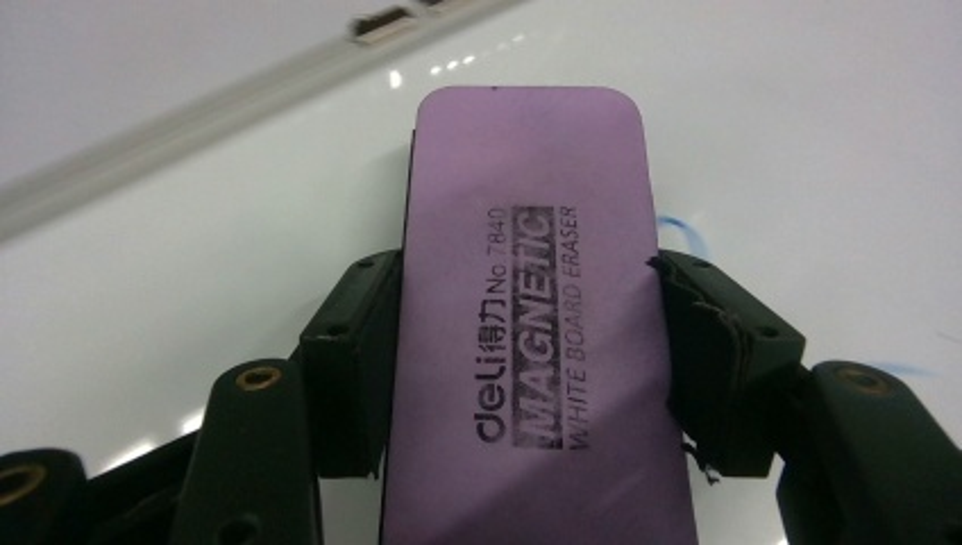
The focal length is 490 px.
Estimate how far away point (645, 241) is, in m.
0.09
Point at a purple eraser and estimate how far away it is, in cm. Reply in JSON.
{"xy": [536, 457], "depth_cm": 7.6}
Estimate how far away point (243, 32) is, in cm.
17.1
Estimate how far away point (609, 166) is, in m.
0.10
